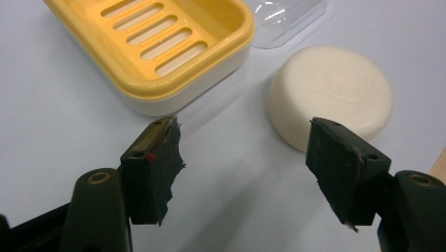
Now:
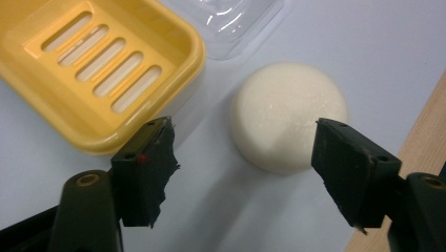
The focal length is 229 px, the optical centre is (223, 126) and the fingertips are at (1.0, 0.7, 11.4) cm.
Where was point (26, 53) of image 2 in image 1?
[87, 15]
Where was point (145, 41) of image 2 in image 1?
[196, 20]
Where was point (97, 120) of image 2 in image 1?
[139, 78]
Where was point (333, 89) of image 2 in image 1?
[378, 74]
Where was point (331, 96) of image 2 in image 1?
[376, 79]
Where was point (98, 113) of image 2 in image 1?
[141, 72]
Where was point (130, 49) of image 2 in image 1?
[180, 25]
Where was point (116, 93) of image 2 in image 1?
[160, 60]
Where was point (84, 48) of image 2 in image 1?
[139, 19]
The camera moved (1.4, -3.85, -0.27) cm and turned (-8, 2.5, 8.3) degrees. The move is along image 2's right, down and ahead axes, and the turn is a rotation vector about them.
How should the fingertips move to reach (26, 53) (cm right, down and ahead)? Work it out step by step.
In image 1: (87, 15)
Lens distortion: small
With the camera's turn undone = (87, 15) rotated by (8, -2.5, -8.3) degrees = (43, -7)
Disparity in y = -7 - 53 = -60 px
Pixels from centre = -7 - 126 = -133 px
Depth = (focal length * move down - pixels from centre * move ahead) / disparity = (229 * (-3.85) - (-133) * (-0.27)) / (-60) = (-881.65 - 35.91) / (-60) = -917.56 / (-60) = 15.3 cm
Right of the camera: about -13.3 cm
Down from the camera: about -5.0 cm
Offset = (right, down, depth) - fingertips = (-13.3, -5.0, 15.3) - (1.0, 0.7, 11.4) = (-14.3, -5.7, 3.9) cm
If I closed now, would that point be between the fingertips? no
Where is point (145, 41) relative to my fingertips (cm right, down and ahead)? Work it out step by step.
In image 1: (196, 20)
Lens distortion: small
With the camera's turn undone = (196, 20) rotated by (8, -2.5, -8.3) degrees = (164, -16)
Disparity in y = -16 - 41 = -57 px
Pixels from centre = -16 - 126 = -142 px
Depth = (focal length * move down - pixels from centre * move ahead) / disparity = (229 * (-3.85) - (-142) * (-0.27)) / (-57) = (-881.65 - 38.34) / (-57) = -919.99 / (-57) = 16.1 cm
Right of the camera = (x - centre x) * depth / focal length = (145 - 223) * 16.1 / 229 = -5.5 cm
Down from the camera = (y - centre y) * depth / focal length = (41 - 126) * 16.1 / 229 = -6.0 cm
Offset = (right, down, depth) - fingertips = (-5.5, -6.0, 16.1) - (1.0, 0.7, 11.4) = (-6.5, -6.7, 4.7) cm
If I closed now, would that point be between the fingertips? no
